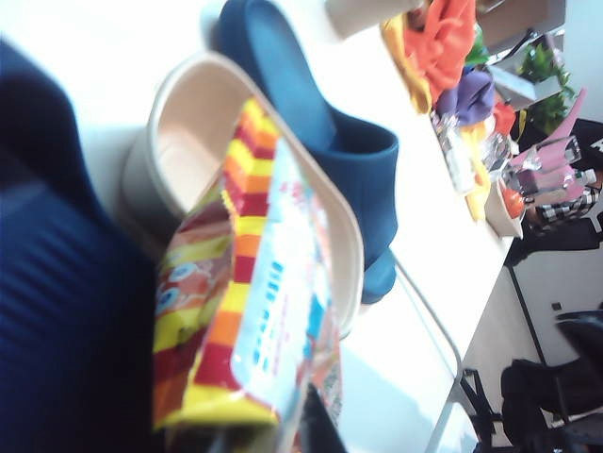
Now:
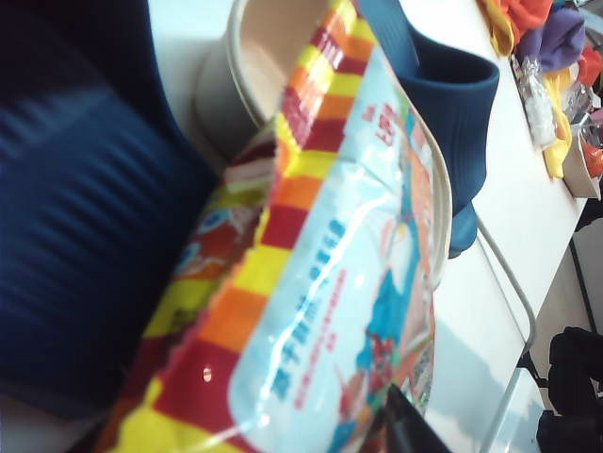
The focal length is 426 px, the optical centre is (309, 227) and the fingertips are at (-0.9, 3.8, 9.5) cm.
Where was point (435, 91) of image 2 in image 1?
[342, 161]
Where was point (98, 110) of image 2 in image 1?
[32, 204]
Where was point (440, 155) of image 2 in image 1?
[349, 214]
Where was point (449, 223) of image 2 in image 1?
[360, 272]
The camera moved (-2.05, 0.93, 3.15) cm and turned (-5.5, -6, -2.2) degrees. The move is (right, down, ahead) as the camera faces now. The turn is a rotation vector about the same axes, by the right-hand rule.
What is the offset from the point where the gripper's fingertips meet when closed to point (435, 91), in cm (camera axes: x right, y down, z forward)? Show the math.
Same point in image 1: (342, 161)
Lens distortion: small
Corrected for the turn = (342, 161) rotated by (5.5, 6, 2.2) degrees = (392, 119)
Disparity in x = 392 − 435 = -43 px
Pixels from centre = 392 − 309 = 83 px
Depth = (focal length × move right − pixels from centre × move ahead) / disparity = (426 × (-2.05) − 83 × 3.15) / (-43) = (-873.3 − 261.45) / (-43) = -1134.75 / (-43) = 26.4 cm
Right of the camera = (x − centre x) × depth / focal length = (435 − 309) × 26.4 / 426 = 7.8 cm
Down from the camera = (y − centre y) × depth / focal length = (91 − 227) × 26.4 / 426 = -8.4 cm
From the fingertips = (right, down, depth) − fingertips = (7.8, -8.4, 26.4) − (-0.9, 3.8, 9.5) = (8.7, -12.2, 16.9) cm
Between the fingers? no
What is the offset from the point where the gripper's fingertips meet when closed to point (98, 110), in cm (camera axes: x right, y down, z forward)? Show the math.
Same point in image 1: (32, 204)
Lens distortion: small
Corrected for the turn = (32, 204) rotated by (5.5, 6, 2.2) degrees = (91, 156)
Disparity in y = 156 − 110 = 46 px
Pixels from centre = 156 − 227 = -71 px
Depth = (focal length × move down − pixels from centre × move ahead) / disparity = (426 × 0.93 − (-71) × 3.15) / 46 = (396.18 − (-223.65)) / 46 = 619.83 / 46 = 13.5 cm
Right of the camera = (x − centre x) × depth / focal length = (98 − 309) × 13.5 / 426 = -6.7 cm
Down from the camera = (y − centre y) × depth / focal length = (110 − 227) × 13.5 / 426 = -3.7 cm
From the fingertips = (right, down, depth) − fingertips = (-6.7, -3.7, 13.5) − (-0.9, 3.8, 9.5) = (-5.8, -7.5, 4.0) cm
Between the fingers? no
